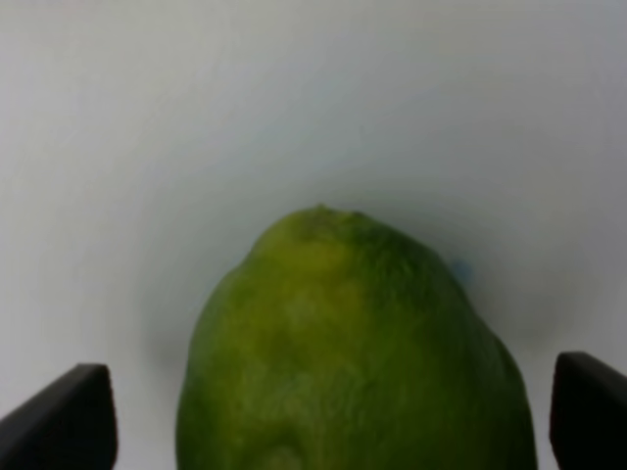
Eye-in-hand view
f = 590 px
**Question:** Tell the distance of the fingers tips to the lime at pixel (x=353, y=342).
1) 3.7 centimeters 2) 2.1 centimeters 3) 6.4 centimeters 4) 11.2 centimeters
**Answer:** 1

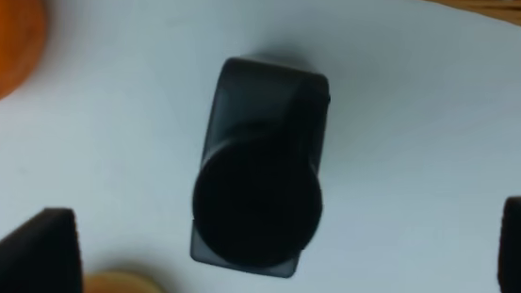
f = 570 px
**Question:** Tell the distance of the fingers tips to the dark green bottle.
1) 2.5 centimeters 2) 1.2 centimeters
**Answer:** 1

